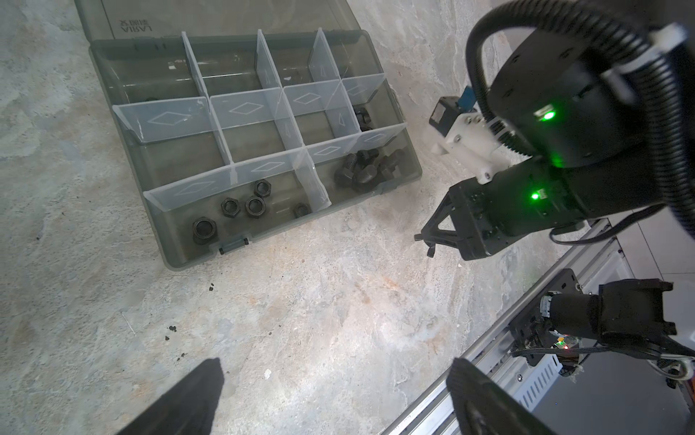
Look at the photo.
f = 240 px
Do you think the point at (468, 205) or the point at (330, 42) is closer to the camera? Use a full sentence. -> Comparing the point at (468, 205) and the point at (330, 42), the smaller distance from the camera belongs to the point at (468, 205).
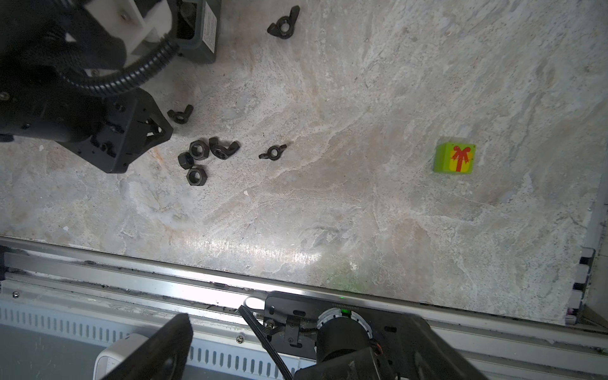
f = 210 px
Do you think the point at (70, 256) or the point at (430, 47) is closer to the camera? Use a full sentence. -> Comparing the point at (70, 256) and the point at (430, 47), the smaller distance from the camera belongs to the point at (430, 47).
